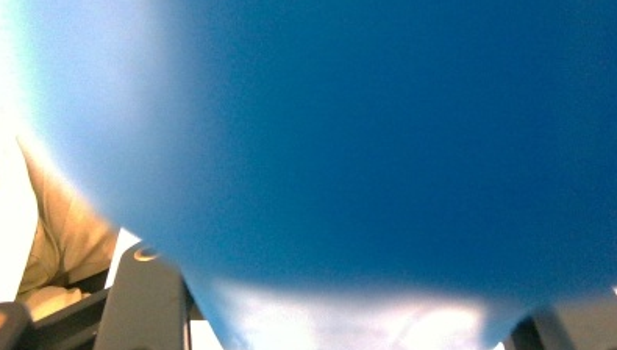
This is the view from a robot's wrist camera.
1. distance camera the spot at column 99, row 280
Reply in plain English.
The distance between the lens and the spot at column 99, row 280 is 37.9 centimeters.
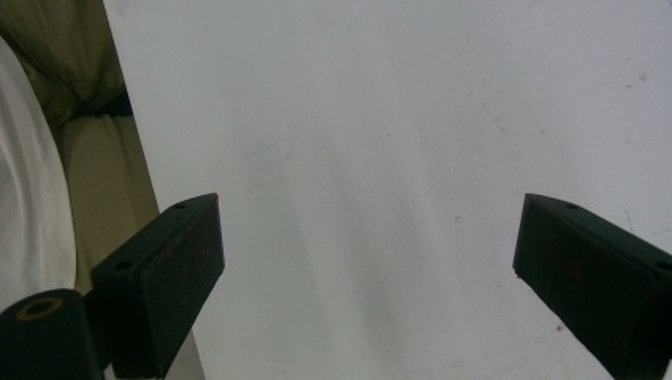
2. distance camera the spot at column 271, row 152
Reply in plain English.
The distance between the lens and the spot at column 271, row 152 is 19.5 centimeters.
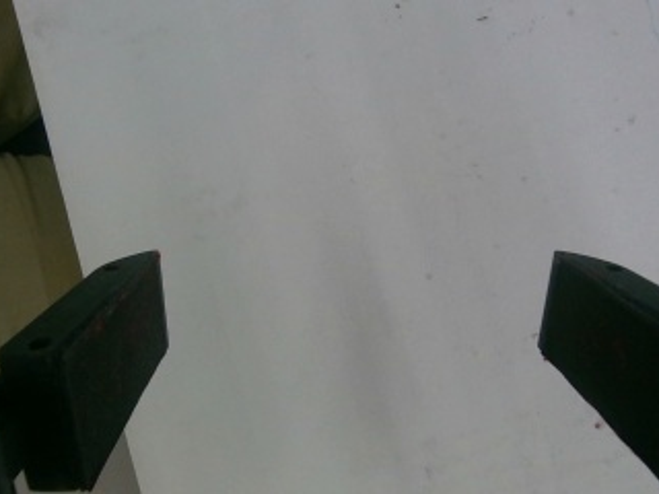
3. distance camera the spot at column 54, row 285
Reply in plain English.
The distance between the lens and the spot at column 54, row 285 is 31.6 centimeters.
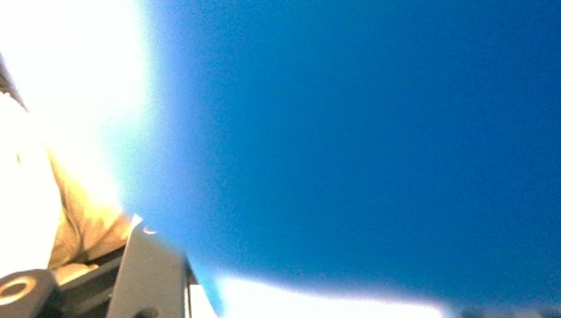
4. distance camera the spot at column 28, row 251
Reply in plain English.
The distance between the lens and the spot at column 28, row 251 is 27.1 centimeters.
